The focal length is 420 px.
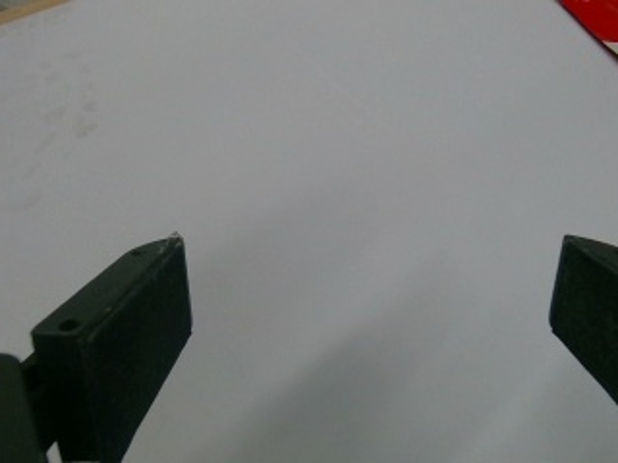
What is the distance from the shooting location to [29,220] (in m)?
0.204

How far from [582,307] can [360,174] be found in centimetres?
12.6

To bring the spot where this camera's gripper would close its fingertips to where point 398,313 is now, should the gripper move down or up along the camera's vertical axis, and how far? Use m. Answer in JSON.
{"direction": "down", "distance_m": 0.024}

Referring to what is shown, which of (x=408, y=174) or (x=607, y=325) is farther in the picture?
(x=408, y=174)

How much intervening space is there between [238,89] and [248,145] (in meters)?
0.052

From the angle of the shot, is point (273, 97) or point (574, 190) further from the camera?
point (273, 97)

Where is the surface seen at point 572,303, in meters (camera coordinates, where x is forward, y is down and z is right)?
(0.088, 0.016, 0.057)

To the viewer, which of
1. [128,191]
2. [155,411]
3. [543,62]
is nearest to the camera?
[155,411]

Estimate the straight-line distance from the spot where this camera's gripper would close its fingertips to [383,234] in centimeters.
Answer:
6.7

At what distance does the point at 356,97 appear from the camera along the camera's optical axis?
23.5cm

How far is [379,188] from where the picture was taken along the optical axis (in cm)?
19.2

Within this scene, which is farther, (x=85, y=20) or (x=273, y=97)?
(x=85, y=20)

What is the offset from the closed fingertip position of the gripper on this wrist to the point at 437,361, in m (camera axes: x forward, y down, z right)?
(0.030, 0.038, 0.030)

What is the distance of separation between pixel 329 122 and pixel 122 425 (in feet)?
0.603

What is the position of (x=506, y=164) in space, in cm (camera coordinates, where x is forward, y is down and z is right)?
(19.2, -3.1, 9.3)

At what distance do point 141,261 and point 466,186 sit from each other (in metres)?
0.150

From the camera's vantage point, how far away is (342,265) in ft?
0.558

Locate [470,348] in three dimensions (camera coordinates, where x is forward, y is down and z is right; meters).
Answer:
(0.144, 0.041, 0.056)

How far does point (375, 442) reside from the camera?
13.0 centimetres

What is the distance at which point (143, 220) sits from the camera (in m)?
0.196

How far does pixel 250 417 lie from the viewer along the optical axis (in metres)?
0.139

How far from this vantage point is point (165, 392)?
147 mm

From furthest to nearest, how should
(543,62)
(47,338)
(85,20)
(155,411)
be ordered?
(85,20)
(543,62)
(155,411)
(47,338)

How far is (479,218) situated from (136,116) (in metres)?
0.197

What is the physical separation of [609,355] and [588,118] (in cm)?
17.2

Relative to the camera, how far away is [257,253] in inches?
7.02

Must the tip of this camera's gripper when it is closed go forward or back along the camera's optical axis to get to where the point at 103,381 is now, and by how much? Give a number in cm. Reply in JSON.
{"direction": "back", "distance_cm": 4.7}
